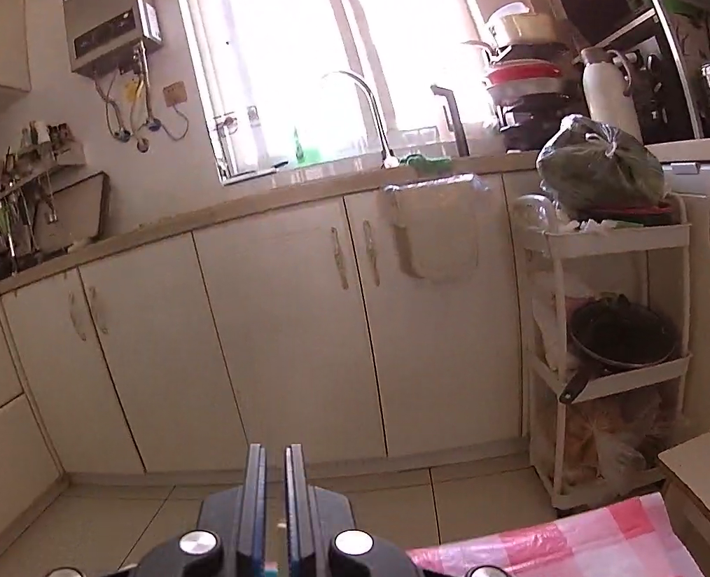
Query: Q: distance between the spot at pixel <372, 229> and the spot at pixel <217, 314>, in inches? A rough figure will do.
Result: 17 inches
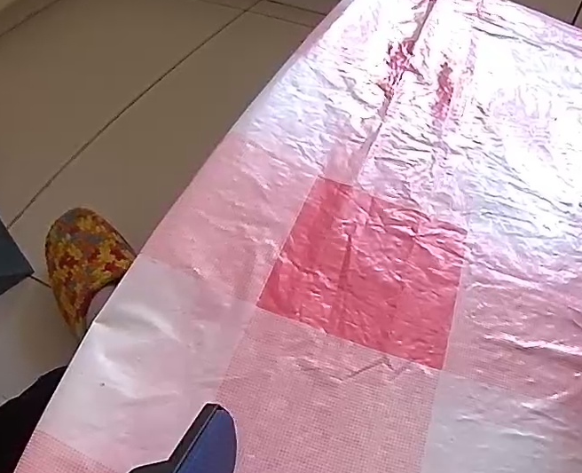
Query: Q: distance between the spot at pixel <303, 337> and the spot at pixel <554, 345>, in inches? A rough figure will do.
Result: 3 inches
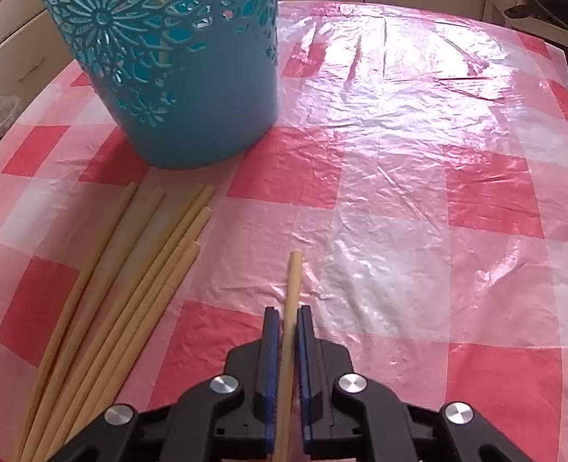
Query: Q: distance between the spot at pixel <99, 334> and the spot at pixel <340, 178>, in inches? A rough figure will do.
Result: 5 inches
